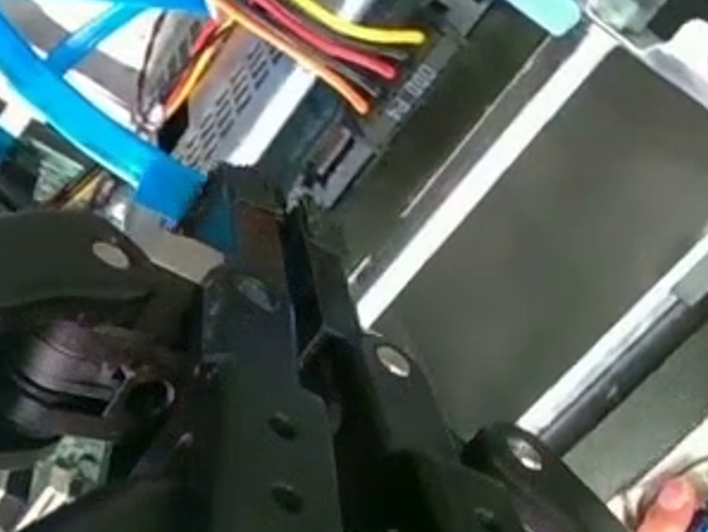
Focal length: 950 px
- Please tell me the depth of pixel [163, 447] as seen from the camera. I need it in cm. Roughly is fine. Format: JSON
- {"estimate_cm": 9}
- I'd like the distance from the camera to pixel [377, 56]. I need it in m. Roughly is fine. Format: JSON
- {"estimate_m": 0.17}
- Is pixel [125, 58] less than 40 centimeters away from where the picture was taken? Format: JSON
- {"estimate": true}
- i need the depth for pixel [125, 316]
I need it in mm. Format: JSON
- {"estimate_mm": 105}
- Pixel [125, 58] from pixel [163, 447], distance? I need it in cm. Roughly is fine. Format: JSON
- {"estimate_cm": 25}
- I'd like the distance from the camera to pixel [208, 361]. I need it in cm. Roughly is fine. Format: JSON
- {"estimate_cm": 10}
